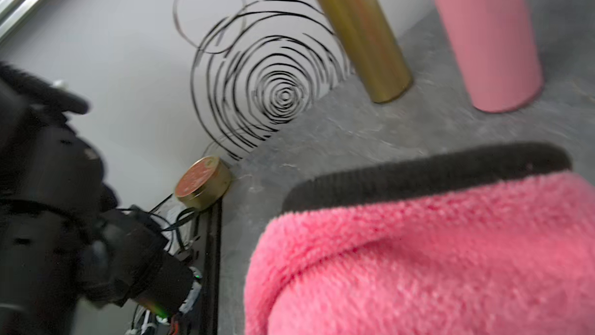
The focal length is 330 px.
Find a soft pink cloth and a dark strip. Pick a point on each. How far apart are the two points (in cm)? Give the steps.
Soft pink cloth: at (422, 308), depth ≈ 5.6 cm
Dark strip: at (389, 182), depth ≈ 6.3 cm
Gap in the image plane ≈ 2.0 cm
Depth gap = 6.3 - 5.6 = 0.7 cm
Total distance = sqrt(gap in the image plane^2 + depth gap^2) = sqrt(2.0^2 + 0.7^2) = 2.1 cm
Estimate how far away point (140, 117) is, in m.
0.622
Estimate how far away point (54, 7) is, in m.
0.518
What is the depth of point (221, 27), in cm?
58.2
